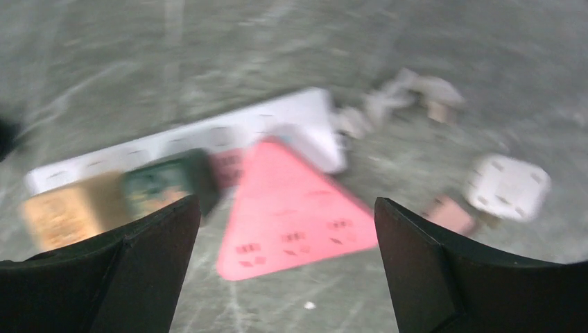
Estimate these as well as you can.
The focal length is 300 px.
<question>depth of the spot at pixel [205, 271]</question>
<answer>about 13.3 inches</answer>
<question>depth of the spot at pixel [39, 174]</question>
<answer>about 11.4 inches</answer>
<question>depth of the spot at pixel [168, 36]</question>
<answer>about 11.4 inches</answer>
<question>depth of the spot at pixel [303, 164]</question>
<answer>about 9.8 inches</answer>
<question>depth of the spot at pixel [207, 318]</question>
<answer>about 13.8 inches</answer>
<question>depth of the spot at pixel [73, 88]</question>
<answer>about 11.9 inches</answer>
